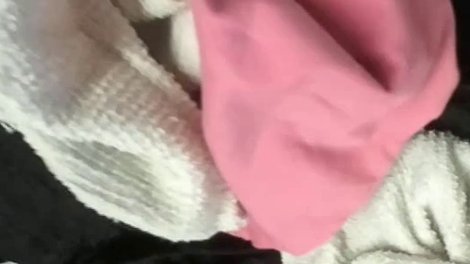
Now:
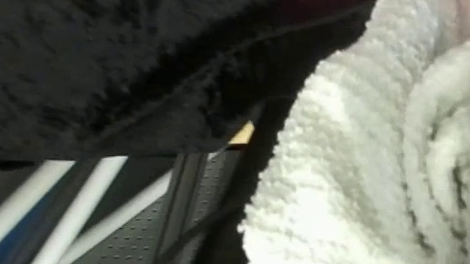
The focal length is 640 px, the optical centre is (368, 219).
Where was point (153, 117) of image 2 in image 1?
out of view
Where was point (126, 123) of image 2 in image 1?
out of view
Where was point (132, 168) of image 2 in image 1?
hidden
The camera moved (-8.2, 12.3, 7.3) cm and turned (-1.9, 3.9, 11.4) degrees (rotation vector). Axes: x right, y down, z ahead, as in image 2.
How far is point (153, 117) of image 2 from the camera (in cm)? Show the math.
Match in image 1: out of view, so can't triangulate
Depth ≈ 38.3 cm
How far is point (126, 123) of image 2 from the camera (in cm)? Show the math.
Match in image 1: out of view, so can't triangulate
Depth ≈ 38.4 cm
